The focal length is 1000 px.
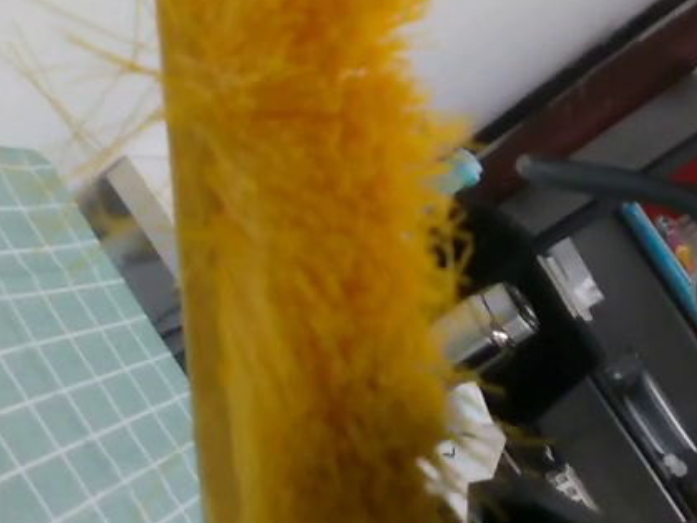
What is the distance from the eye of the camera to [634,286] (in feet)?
9.062

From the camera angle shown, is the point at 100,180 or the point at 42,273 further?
the point at 100,180

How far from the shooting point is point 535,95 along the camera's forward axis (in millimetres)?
2874

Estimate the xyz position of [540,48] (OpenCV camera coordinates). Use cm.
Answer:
(40.7, -45.2, 221.5)

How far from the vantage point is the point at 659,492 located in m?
2.658

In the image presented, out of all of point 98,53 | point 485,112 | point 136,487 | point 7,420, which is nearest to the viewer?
point 7,420

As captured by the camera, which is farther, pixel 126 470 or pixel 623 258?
pixel 623 258

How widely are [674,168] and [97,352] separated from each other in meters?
2.277

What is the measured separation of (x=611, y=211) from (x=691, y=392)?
0.524 m

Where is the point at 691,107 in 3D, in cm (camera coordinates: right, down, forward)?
(91.0, -40.9, 279.2)

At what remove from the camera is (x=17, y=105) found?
0.825 metres

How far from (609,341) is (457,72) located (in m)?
1.177

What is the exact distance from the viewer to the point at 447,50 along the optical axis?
165.8cm

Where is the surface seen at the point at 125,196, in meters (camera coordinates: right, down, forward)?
(-0.250, -0.073, 1.117)

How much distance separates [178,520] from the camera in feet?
2.464

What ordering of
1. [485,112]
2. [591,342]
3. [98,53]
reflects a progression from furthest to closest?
[485,112]
[591,342]
[98,53]

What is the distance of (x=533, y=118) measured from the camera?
9.475ft

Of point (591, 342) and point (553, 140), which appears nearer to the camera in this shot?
point (591, 342)

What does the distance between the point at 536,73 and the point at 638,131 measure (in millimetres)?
472

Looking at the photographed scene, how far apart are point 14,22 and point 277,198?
2.186ft

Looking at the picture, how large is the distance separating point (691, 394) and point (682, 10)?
3.255 feet

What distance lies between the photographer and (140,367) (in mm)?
848

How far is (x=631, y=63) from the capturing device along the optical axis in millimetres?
2763
